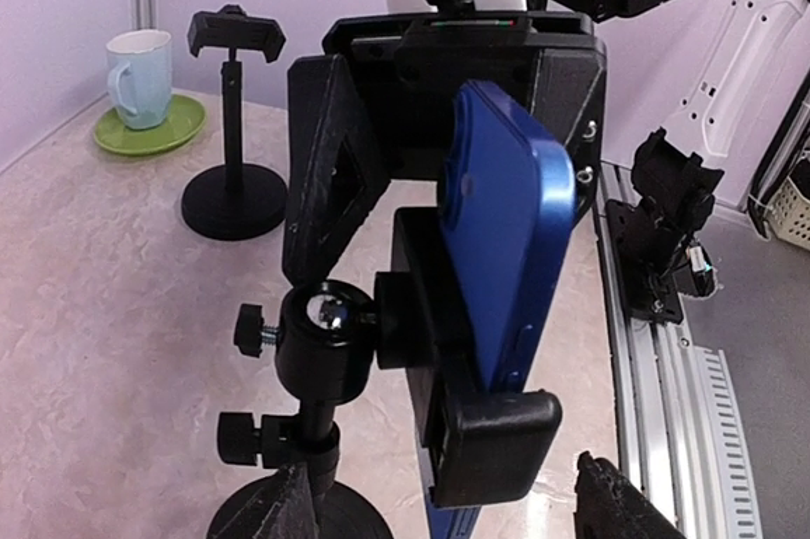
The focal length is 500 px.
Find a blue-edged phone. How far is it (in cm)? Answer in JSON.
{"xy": [510, 198], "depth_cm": 8.3}
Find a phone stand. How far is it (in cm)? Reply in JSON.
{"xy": [233, 202], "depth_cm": 45.7}
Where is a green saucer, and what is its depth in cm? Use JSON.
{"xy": [115, 136], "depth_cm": 51.4}
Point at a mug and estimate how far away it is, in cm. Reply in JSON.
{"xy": [139, 55], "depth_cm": 45.9}
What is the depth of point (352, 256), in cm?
45.7
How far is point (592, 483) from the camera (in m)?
0.083
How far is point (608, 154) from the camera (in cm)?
70.7
